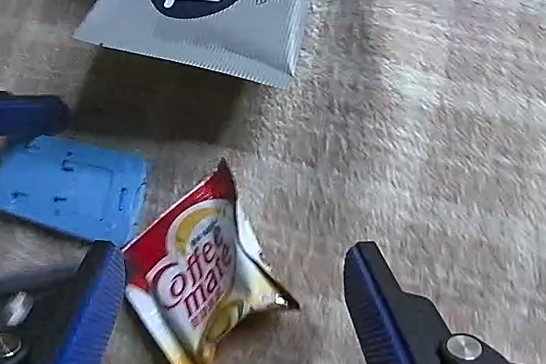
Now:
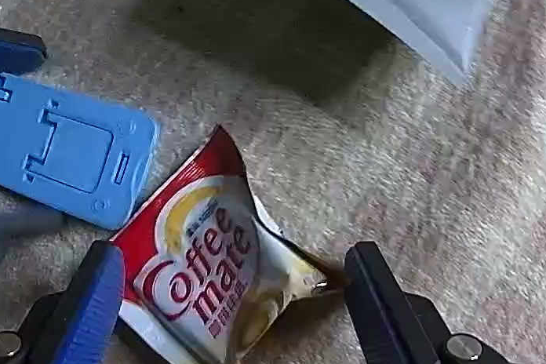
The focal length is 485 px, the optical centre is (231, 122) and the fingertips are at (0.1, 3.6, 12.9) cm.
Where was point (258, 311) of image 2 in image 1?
[224, 314]
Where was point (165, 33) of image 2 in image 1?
[95, 130]
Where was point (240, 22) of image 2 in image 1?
[143, 99]
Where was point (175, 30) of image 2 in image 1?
[101, 126]
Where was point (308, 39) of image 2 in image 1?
[190, 92]
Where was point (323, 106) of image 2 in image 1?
[216, 141]
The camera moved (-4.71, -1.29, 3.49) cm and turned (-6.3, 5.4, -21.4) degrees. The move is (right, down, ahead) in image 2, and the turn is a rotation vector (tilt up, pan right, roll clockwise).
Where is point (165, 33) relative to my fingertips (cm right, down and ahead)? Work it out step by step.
Same point in image 1: (95, 130)
Lens distortion: small
Without the rotation = (95, 130) rotated by (6.3, -5.4, 21.4) degrees = (60, 16)
Disparity in x = 60 - 165 = -105 px
Pixels from centre = 60 - 231 = -171 px
Depth = (focal length · move right - pixels from centre · move ahead) / disparity = (485 · (-4.71) - (-171) · 3.49) / (-105) = (-2284.35 - (-596.79)) / (-105) = -1687.56 / (-105) = 16.1 cm
Right of the camera = (x - centre x) · depth / focal length = (165 - 231) · 16.1 / 485 = -2.2 cm
Down from the camera = (y - centre y) · depth / focal length = (33 - 122) · 16.1 / 485 = -3.0 cm
From the fingertips = (right, down, depth) - fingertips = (-2.2, -3.0, 16.1) - (0.1, 3.6, 12.9) = (-2.3, -6.6, 3.2) cm
Between the fingers? no
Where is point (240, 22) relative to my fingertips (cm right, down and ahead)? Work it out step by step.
Same point in image 1: (143, 99)
Lens distortion: small
Without the rotation = (143, 99) rotated by (6.3, -5.4, 21.4) degrees = (119, 5)
Disparity in x = 119 - 240 = -121 px
Pixels from centre = 119 - 231 = -112 px
Depth = (focal length · move right - pixels from centre · move ahead) / disparity = (485 · (-4.71) - (-112) · 3.49) / (-121) = (-2284.35 - (-390.88)) / (-121) = -1893.47 / (-121) = 15.6 cm
Right of the camera = (x - centre x) · depth / focal length = (240 - 231) · 15.6 / 485 = 0.3 cm
Down from the camera = (y - centre y) · depth / focal length = (22 - 122) · 15.6 / 485 = -3.2 cm
From the fingertips = (right, down, depth) - fingertips = (0.3, -3.2, 15.6) - (0.1, 3.6, 12.9) = (0.2, -6.8, 2.7) cm
Between the fingers? no
